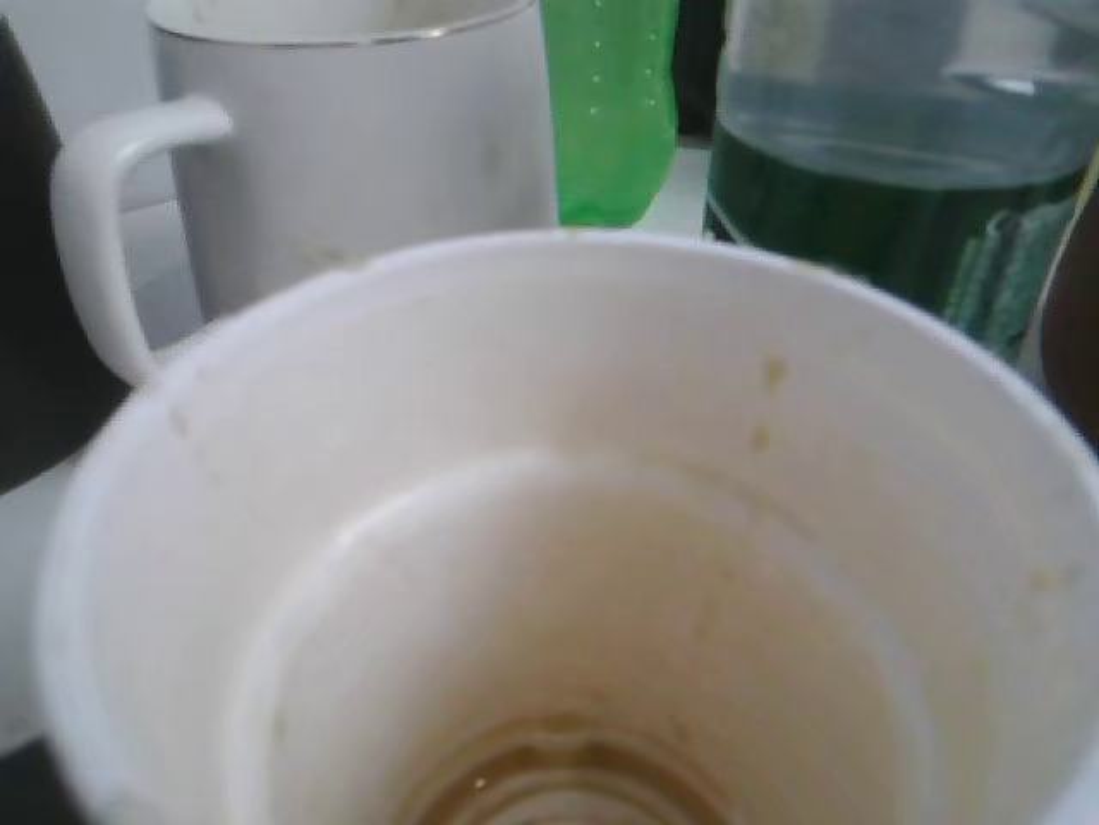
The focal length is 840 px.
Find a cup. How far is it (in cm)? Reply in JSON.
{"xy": [337, 133], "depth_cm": 15.8}
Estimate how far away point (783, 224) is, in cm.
13.2
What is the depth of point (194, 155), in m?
0.16
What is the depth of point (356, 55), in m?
0.15
